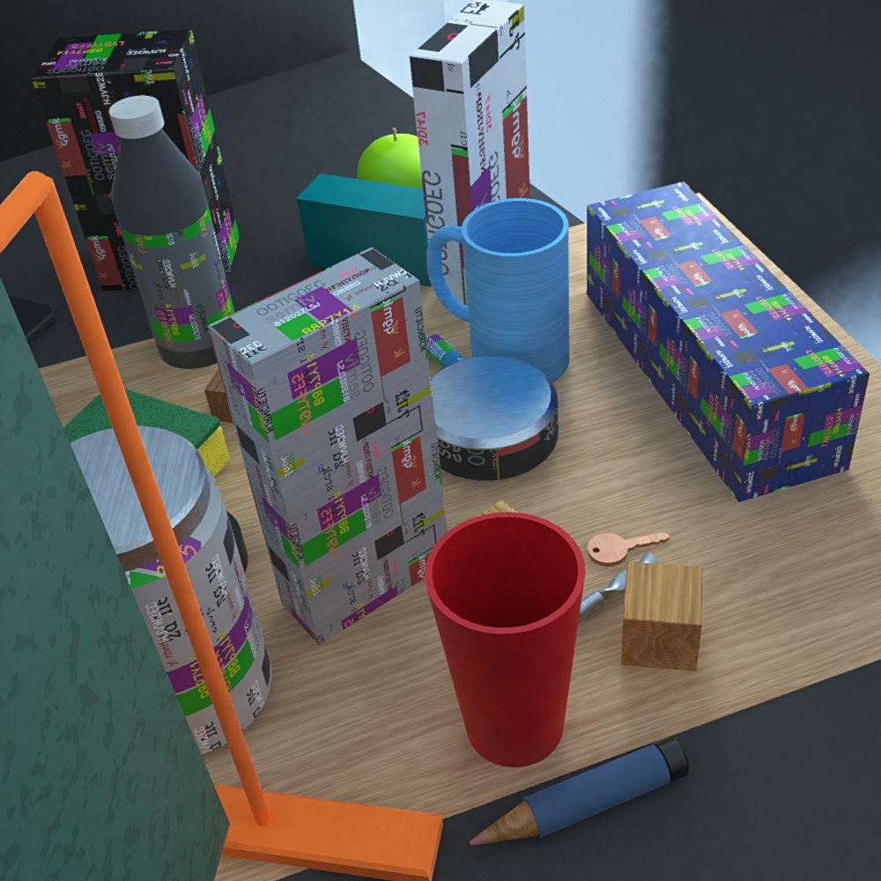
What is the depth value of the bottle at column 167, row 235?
approximately 28.7 inches
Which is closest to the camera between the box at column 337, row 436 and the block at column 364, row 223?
the box
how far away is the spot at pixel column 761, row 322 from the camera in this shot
approximately 26.3 inches
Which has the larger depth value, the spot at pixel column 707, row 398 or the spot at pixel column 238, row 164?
the spot at pixel column 238, row 164
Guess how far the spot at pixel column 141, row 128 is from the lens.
approximately 27.4 inches
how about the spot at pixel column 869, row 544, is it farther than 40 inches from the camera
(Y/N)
N
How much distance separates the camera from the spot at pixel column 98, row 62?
approximately 30.6 inches
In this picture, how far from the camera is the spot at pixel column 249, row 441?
approximately 21.3 inches
